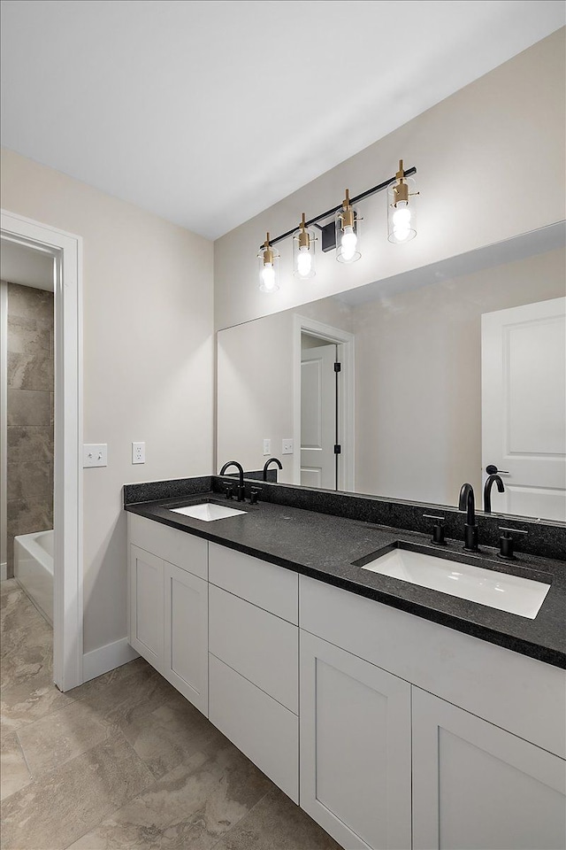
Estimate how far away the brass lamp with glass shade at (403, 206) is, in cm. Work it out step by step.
Edges: (401, 159), (395, 243)
Actual size ≈ 30.8 cm
Size in the image = √((401 − 395)² + (243 − 159)²) = 84 px
Focal length ≈ 420 px
Distance from the camera = focal length × actual size / size in the image = 420 × 30.8 / 84 = 154.0 cm
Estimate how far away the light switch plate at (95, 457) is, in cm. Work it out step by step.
Edges: (94, 443), (94, 468)
Actual size ≈ 11.6 cm
Size in the image = 468 − 443 = 25 px
Distance from the camera = focal length × actual size / size in the image = 420 × 11.6 / 25 = 194.9 cm
